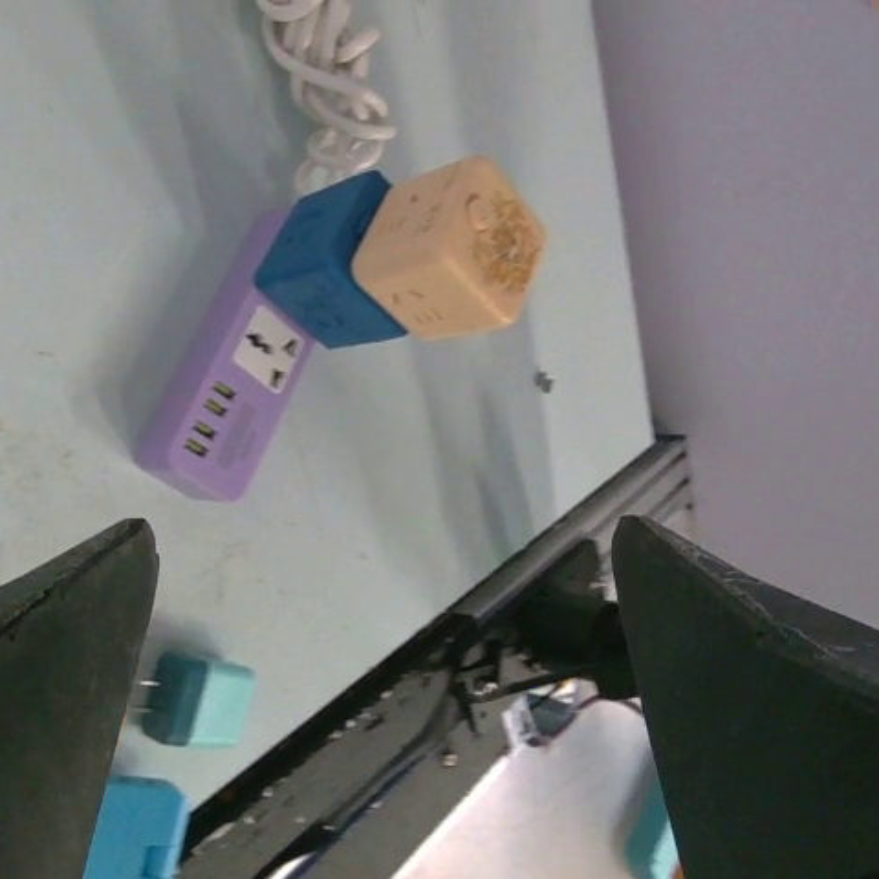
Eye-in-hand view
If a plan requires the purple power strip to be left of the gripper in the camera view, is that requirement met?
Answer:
Yes
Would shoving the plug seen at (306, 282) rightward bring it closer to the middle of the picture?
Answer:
Yes
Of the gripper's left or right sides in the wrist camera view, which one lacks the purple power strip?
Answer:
Right
